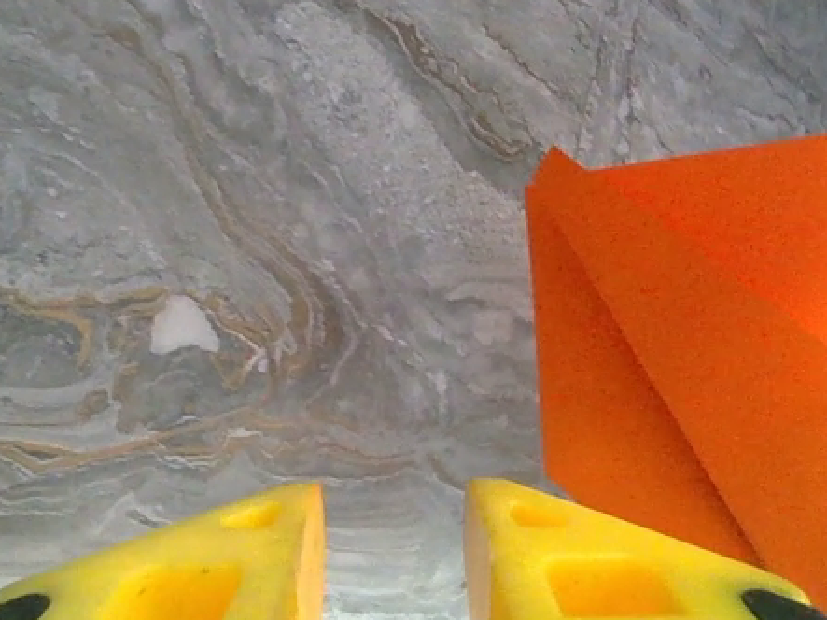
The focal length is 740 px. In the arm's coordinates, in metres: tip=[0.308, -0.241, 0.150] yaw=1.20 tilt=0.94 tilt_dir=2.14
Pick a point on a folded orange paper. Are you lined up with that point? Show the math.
Folded orange paper: at (706, 338)
Spot straight below the gripper: (74, 480)
Gap right in the image: about 0.144 m
Gap up in the image: about 0.039 m
Image right, in the arm's axes = (cos(yaw), sin(yaw)) = (cos(1.20), sin(1.20)) = (0.362, 0.932)
Image up, in the arm's axes = (-sin(yaw), cos(yaw)) = (-0.932, 0.362)
Move = gap right * image right + gap up * image up = 0.144 * (0.362, 0.932) + 0.039 * (-0.932, 0.362) = (0.016, 0.148) m
Goal = tip + move = (0.308, -0.241) + (0.016, 0.148) = (0.324, -0.093) m
Length of the move = sqrt(0.016^2 + 0.148^2) = 0.149 m
Lined up (within 0.02 m)? 0.149 >= 0.02, so no
